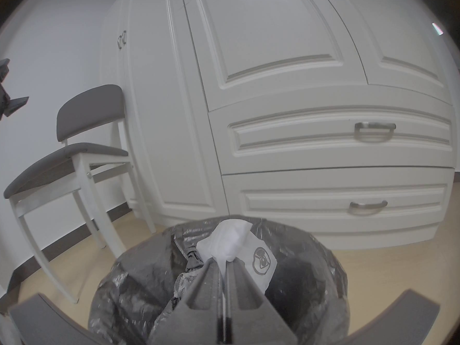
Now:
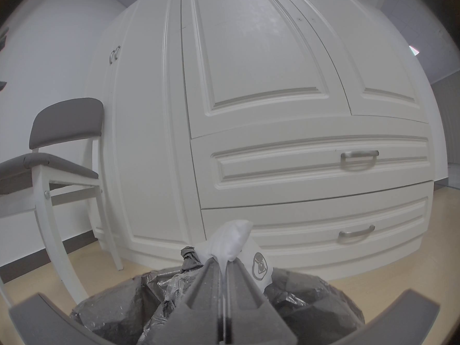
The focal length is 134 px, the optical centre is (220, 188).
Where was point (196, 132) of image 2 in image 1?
[213, 105]
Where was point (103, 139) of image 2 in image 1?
[128, 120]
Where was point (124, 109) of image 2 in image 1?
[142, 90]
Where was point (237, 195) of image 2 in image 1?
[253, 162]
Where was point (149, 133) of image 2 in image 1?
[169, 109]
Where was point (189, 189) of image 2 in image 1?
[211, 157]
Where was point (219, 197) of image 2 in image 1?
[237, 164]
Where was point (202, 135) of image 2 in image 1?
[218, 108]
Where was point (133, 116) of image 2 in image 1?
[152, 95]
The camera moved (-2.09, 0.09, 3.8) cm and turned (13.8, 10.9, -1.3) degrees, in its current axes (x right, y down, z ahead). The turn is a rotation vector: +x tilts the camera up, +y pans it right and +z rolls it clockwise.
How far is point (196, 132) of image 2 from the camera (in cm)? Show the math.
In image 1: (213, 105)
Lens distortion: too large to triangulate
Depth by eye ≈ 31.9 cm
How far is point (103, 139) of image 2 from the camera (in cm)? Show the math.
In image 1: (128, 120)
Lens distortion: too large to triangulate
Depth by eye ≈ 44.4 cm
